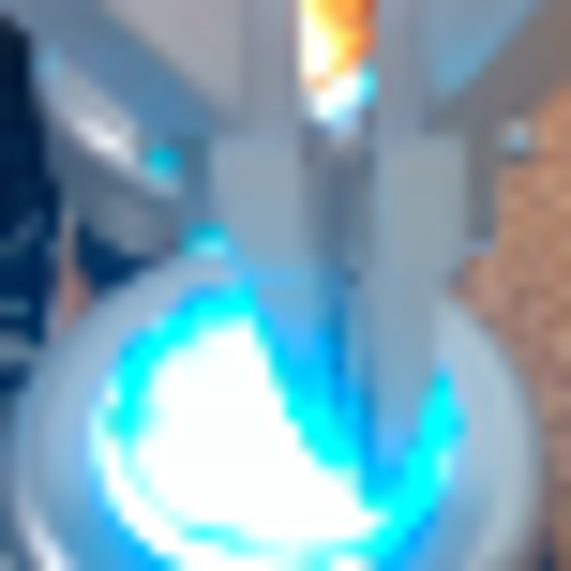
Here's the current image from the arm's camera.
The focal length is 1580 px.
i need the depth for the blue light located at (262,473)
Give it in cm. Roughly 18.8 centimetres.
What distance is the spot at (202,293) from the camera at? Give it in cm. Roughly 20.9 centimetres.
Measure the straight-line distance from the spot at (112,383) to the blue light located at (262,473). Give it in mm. Roughly 25 millimetres.
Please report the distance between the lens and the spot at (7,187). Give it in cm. Roughly 166.5 centimetres.
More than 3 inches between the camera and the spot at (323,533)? Yes.
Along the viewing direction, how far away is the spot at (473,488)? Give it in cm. Roughly 18.7 centimetres.
